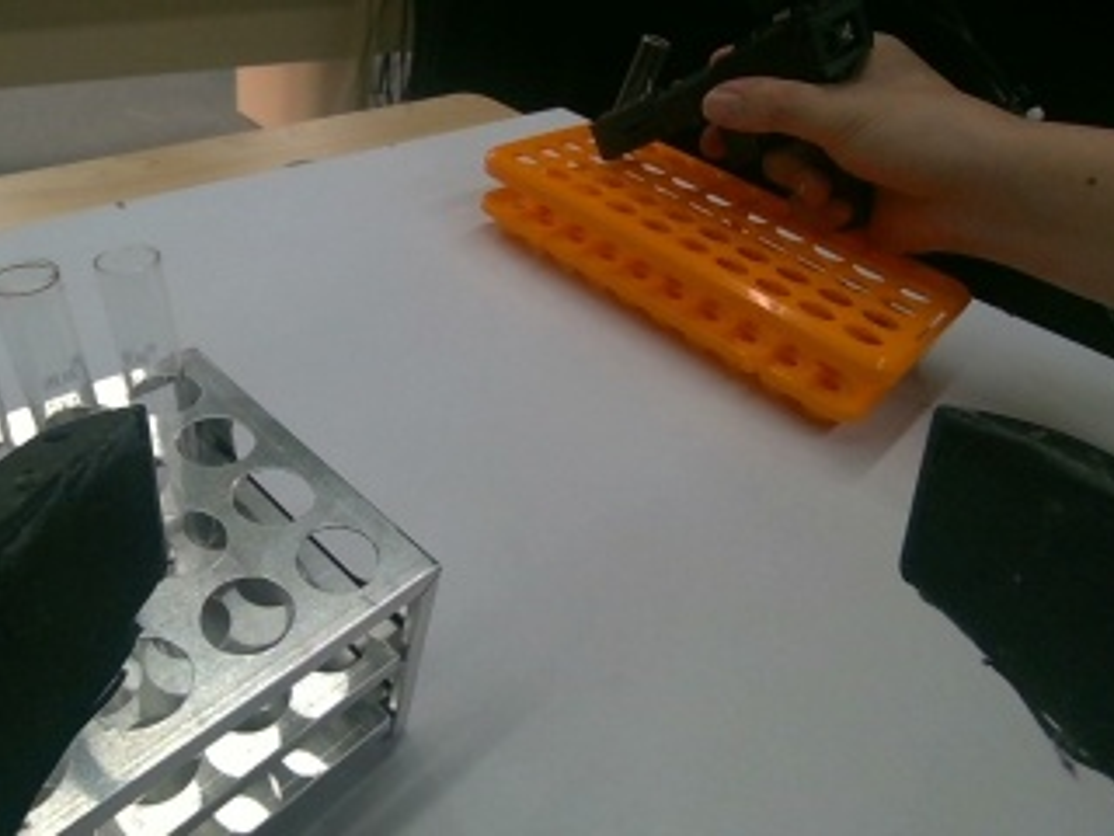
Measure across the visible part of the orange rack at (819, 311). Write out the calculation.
Actual size ≈ 23.9 cm
Edge pixels: (493, 153), (913, 364)
Apparent size = √((913 − 493)² + (364 − 153)²) = 470 px
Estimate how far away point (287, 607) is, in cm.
15.8
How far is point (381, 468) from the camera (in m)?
0.294
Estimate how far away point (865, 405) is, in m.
0.336
